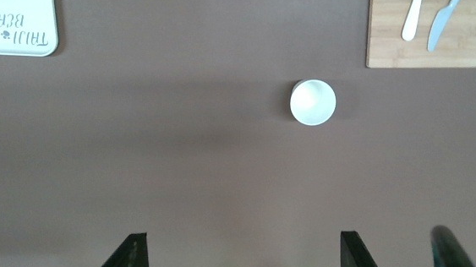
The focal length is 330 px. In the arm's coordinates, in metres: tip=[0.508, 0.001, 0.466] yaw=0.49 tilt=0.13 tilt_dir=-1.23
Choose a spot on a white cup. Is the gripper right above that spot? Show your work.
White cup: pixel (313, 100)
Where the gripper would land: (262, 88)
Error right in the picture ≈ 0.090 m
Error up in the picture ≈ -0.014 m
Picture right, in the arm's axes = (cos(yaw), sin(yaw)) = (cos(0.49), sin(0.49)) = (0.882, 0.471)
Picture up, in the arm's axes = (-sin(yaw), cos(yaw)) = (-0.471, 0.882)
Move = error right · picture right + error up · picture up = 0.090 · (0.882, 0.471) + (-0.014) · (-0.471, 0.882) = (0.086, 0.030) m
Goal = tip + move = (0.508, 0.001) + (0.086, 0.030) = (0.594, 0.031) m
Distance to move = √(0.086² + 0.030²) = 0.091 m
Lined up (within 0.02 m)? 0.091 ≥ 0.02, so no
